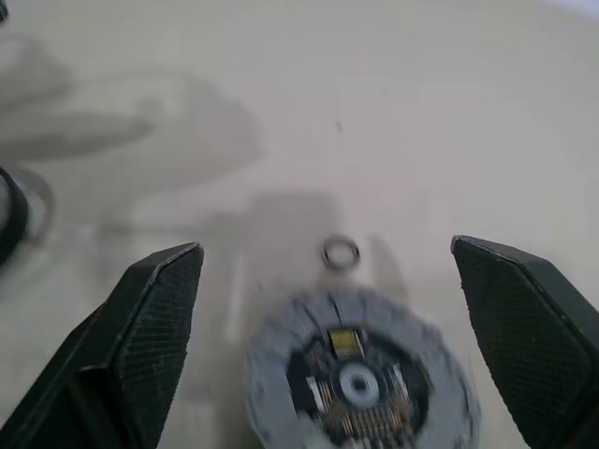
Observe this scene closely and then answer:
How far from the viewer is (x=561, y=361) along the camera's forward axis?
61 millimetres

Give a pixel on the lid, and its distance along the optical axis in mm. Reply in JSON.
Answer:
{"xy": [359, 383], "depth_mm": 131}

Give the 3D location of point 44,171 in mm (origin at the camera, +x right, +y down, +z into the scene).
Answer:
(-143, -30, 209)

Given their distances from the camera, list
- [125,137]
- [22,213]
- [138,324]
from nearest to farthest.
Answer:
[138,324] < [22,213] < [125,137]

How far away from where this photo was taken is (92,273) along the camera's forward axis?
0.173 m

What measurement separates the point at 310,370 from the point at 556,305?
88 mm

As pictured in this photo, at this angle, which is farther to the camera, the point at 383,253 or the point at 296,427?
the point at 383,253

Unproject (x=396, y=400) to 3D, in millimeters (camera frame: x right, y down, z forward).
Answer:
(36, 62, 129)

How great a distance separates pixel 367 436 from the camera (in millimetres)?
119

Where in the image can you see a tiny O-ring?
[340, 253]

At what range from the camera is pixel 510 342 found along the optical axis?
0.245 feet

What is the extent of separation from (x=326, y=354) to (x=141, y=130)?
7.27 inches

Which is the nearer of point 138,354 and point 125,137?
point 138,354

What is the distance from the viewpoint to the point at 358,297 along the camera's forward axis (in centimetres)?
15.6

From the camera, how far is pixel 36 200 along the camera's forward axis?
196mm

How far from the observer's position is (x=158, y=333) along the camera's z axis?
7.1 centimetres

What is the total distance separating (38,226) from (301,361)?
0.152 metres

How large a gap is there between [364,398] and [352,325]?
2.7cm

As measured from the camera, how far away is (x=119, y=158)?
22.0cm
